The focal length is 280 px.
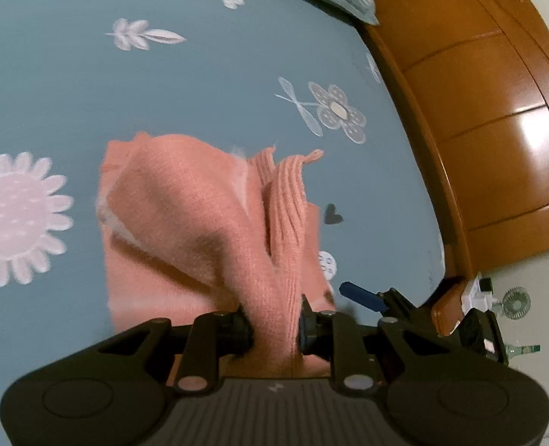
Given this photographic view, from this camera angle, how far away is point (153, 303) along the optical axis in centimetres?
21.9

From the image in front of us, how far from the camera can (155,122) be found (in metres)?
0.30

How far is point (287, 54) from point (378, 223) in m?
0.39

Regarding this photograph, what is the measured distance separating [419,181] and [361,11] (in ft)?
1.96

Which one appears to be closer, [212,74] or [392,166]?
[212,74]

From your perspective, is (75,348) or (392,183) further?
(392,183)

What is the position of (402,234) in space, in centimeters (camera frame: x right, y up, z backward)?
(27.7, -2.3, -56.7)

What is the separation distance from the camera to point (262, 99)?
420 millimetres

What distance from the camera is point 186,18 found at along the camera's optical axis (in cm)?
37.0

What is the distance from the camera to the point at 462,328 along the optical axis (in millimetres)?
240

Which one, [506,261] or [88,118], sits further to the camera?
[506,261]

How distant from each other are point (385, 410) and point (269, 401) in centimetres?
2.7

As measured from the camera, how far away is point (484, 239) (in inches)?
23.95

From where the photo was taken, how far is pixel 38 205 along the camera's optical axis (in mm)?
203

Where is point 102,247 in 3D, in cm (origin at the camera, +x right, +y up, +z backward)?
(-16.6, -2.2, -23.5)

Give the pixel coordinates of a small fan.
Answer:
(515, 303)

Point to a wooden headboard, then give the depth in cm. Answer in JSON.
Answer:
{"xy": [506, 129], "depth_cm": 53.4}

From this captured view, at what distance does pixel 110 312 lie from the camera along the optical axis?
0.729 feet

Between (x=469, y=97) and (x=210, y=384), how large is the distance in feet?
2.85
